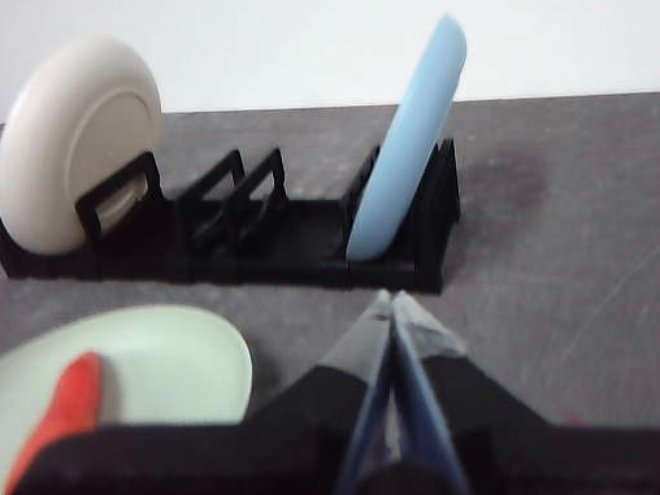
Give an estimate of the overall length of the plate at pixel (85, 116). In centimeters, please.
17.4
